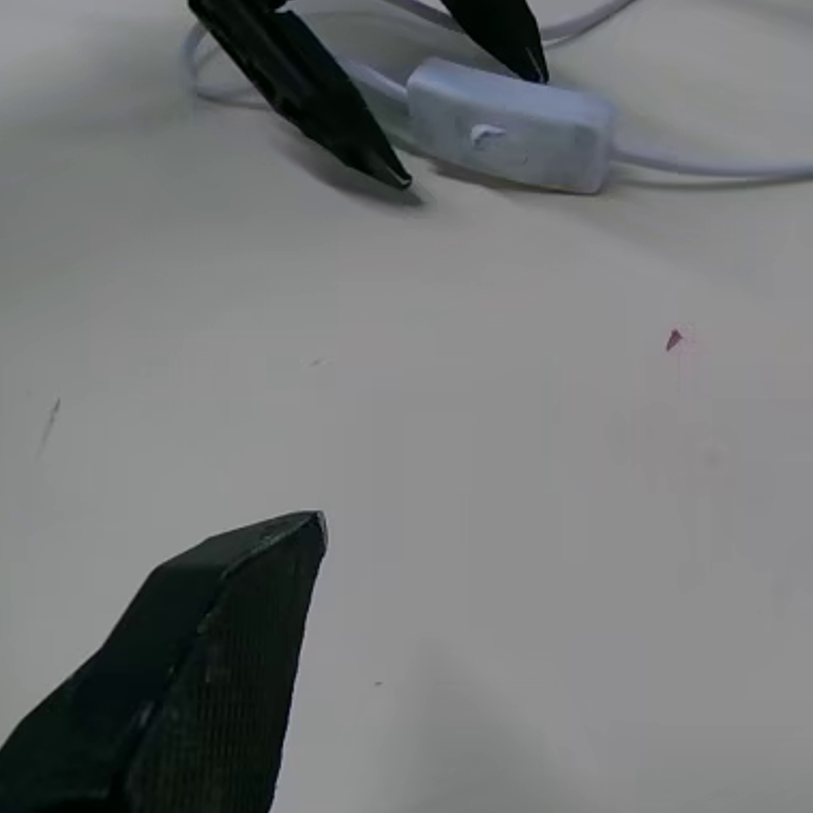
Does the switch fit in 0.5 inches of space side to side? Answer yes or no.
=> No.
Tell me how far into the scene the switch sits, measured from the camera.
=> It's roughly 10 inches from the lens.
